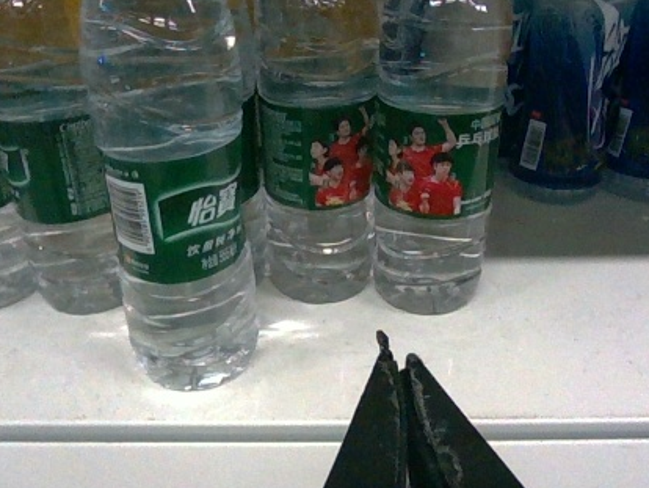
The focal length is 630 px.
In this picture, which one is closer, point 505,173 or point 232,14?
point 232,14

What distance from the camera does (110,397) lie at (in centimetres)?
29.7

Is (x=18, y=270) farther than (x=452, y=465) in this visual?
Yes

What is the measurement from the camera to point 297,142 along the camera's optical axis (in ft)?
1.01

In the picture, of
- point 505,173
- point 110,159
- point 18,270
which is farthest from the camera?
point 505,173

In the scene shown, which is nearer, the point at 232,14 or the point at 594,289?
the point at 232,14

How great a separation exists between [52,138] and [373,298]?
0.622ft

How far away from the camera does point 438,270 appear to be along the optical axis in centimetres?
33.4

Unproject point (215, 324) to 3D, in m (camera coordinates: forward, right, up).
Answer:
(0.283, -0.049, -0.036)

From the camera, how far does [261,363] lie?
31.8 centimetres

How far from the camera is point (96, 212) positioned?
1.051 ft

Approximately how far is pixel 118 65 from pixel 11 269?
0.18m

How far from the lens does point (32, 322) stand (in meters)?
0.35

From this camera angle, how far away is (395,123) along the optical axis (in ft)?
0.98

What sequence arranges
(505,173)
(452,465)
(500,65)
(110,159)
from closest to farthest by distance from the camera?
1. (452,465)
2. (110,159)
3. (500,65)
4. (505,173)

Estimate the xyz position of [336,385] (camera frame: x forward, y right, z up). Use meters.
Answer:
(0.303, 0.006, -0.069)

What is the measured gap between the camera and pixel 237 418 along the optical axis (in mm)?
285

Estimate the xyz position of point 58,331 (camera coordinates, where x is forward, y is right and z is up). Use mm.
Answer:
(339, -143, -48)

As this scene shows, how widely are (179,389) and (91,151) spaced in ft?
0.40

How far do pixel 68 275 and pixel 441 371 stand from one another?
0.20 metres

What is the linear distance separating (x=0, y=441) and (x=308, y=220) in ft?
0.58

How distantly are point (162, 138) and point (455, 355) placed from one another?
0.596 ft

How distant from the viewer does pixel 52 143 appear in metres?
0.29
